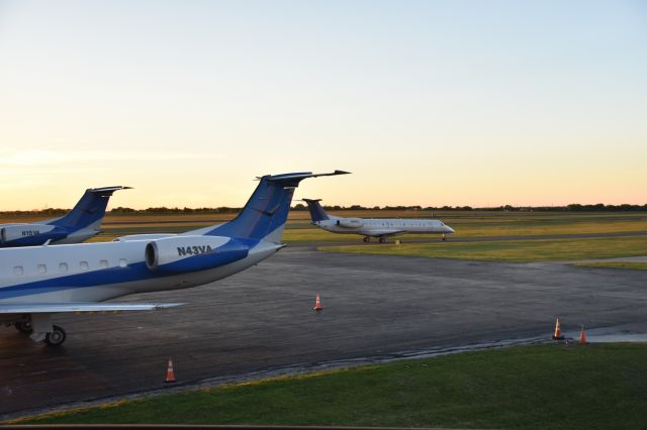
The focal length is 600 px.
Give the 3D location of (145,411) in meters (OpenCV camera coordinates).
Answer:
(-3.16, 3.48, 10.57)

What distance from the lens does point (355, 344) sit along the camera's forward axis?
1614 cm

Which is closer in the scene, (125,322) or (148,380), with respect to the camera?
(148,380)

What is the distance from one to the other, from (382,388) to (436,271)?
22.7m

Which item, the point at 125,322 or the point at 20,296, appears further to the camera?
the point at 125,322

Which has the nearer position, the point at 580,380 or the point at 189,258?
the point at 580,380

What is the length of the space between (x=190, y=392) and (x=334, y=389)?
282 centimetres

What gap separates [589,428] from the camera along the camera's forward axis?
9.59m

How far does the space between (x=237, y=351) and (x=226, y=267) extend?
4.19m

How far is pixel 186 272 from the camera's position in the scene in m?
18.3

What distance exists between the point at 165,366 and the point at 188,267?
466cm

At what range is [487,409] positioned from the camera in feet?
34.3

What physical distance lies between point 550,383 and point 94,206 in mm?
28303

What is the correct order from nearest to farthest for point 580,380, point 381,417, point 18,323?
1. point 381,417
2. point 580,380
3. point 18,323

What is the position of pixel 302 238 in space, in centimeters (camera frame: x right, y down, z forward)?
(-238, 273, 6869)

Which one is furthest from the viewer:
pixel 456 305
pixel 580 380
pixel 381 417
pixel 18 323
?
pixel 456 305

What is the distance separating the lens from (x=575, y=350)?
1472 cm

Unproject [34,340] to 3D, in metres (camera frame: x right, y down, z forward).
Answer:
(-7.74, 3.37, 16.00)

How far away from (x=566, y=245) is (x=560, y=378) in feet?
132

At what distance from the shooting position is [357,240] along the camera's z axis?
6419cm

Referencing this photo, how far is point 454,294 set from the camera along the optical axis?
2514 centimetres

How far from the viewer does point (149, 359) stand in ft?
48.4

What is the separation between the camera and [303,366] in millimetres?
13828
